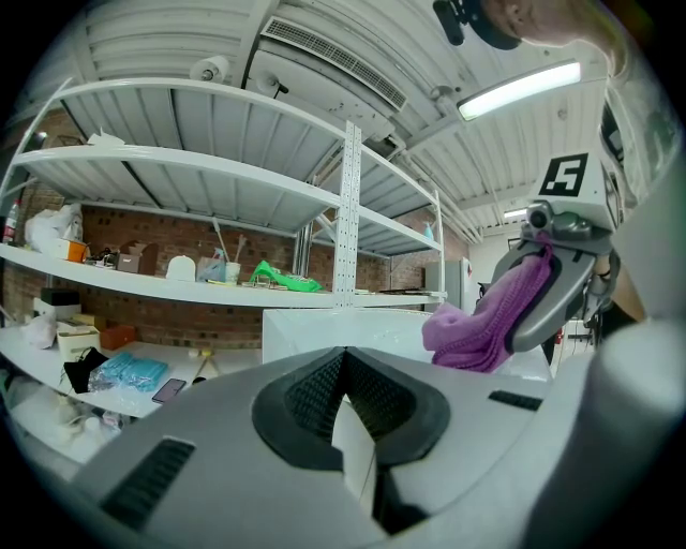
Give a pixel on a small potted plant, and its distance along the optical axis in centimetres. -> not in this picture
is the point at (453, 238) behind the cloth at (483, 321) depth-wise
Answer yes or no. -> yes
